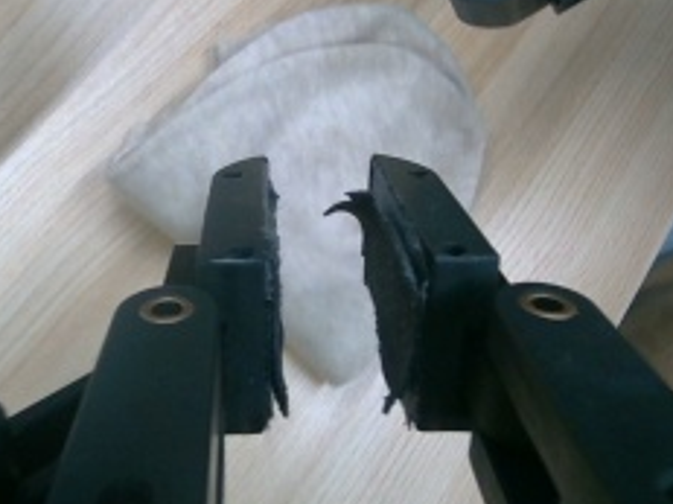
- Which is nearer in depth, the point at (x=616, y=272) or the cloth seen at (x=345, y=147)?
- The cloth seen at (x=345, y=147).
- What's the z-distance of the point at (x=1, y=359) from the camera (cm)?
- 15.7 centimeters.
- From the camera, how far is the point at (x=158, y=219) (cm)?
- 16.4 centimeters.
